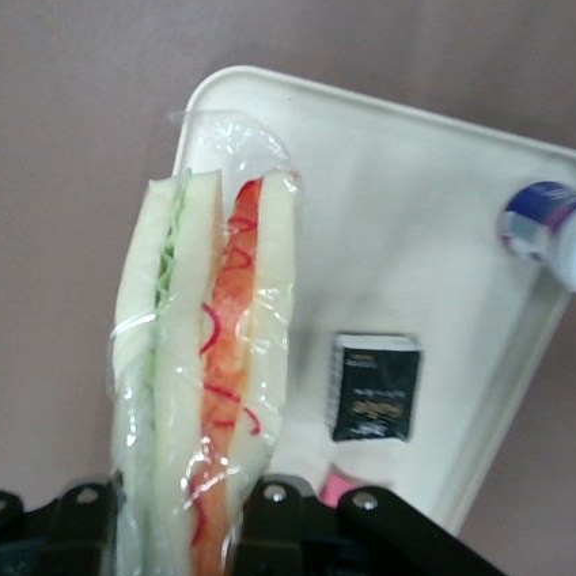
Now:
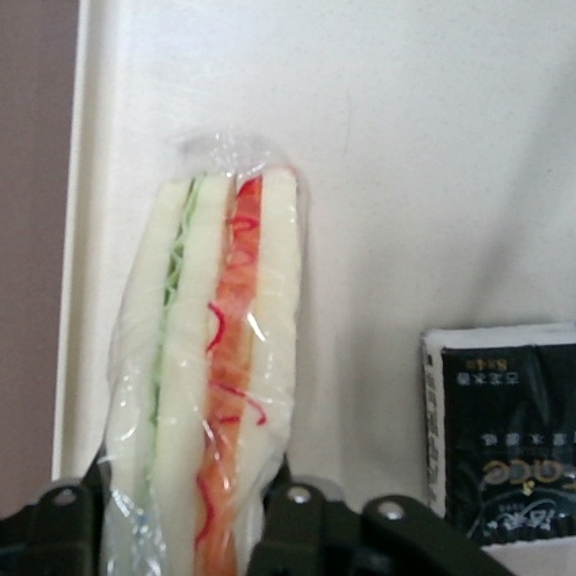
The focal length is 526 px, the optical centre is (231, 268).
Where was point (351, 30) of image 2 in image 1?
[321, 175]
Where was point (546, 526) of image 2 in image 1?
[381, 433]
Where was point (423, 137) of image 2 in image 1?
[350, 235]
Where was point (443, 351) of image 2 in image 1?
[344, 348]
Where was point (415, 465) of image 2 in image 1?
[323, 400]
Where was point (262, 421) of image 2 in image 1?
moved
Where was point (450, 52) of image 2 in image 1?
[370, 194]
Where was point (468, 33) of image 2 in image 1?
[381, 186]
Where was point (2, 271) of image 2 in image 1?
[104, 276]
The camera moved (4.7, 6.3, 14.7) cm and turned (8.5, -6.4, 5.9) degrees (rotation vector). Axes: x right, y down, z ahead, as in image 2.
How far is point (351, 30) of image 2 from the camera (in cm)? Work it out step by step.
Match in image 1: (321, 175)
Lens distortion: small
Corrected for the turn = (321, 175) rotated by (-8.5, 6.4, -5.9) degrees = (375, 241)
Parallax in y = 241 - 30 = 211 px
Pixels from centre = 241 - 268 = -27 px
Depth = (focal length × move down - pixels from centre × move ahead) / parallax = (526 × 6.3 - (-27) × 14.7) / 211 = (3313.8 - (-396.9)) / 211 = 3710.7 / 211 = 17.6 cm
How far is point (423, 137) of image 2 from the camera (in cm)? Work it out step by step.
Match in image 1: (350, 235)
Lens distortion: small
Corrected for the turn = (350, 235) rotated by (-8.5, 6.4, -5.9) degrees = (413, 298)
Parallax in y = 298 - 137 = 161 px
Pixels from centre = 298 - 268 = 30 px
Depth = (focal length × move down - pixels from centre × move ahead) / parallax = (526 × 6.3 - 30 × 14.7) / 161 = (3313.8 - 441) / 161 = 2872.8 / 161 = 17.8 cm
